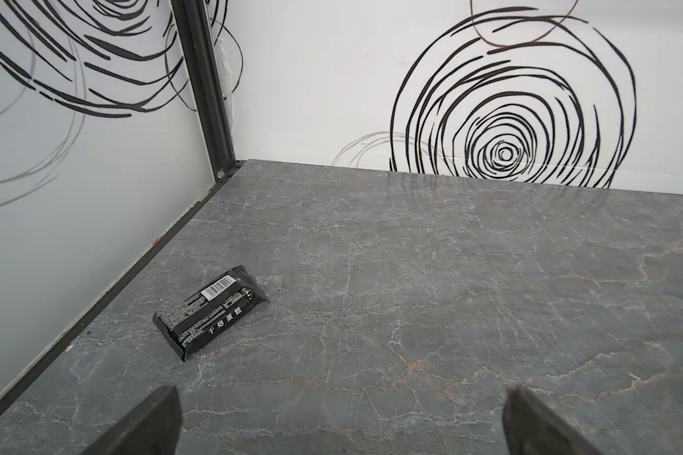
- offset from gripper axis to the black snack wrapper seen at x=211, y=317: left by 10.0 centimeters; down by 10.0 centimeters
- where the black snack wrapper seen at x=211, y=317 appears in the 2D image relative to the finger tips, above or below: above
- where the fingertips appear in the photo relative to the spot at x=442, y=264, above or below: below
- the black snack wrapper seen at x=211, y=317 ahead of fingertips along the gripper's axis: 13.9 centimeters
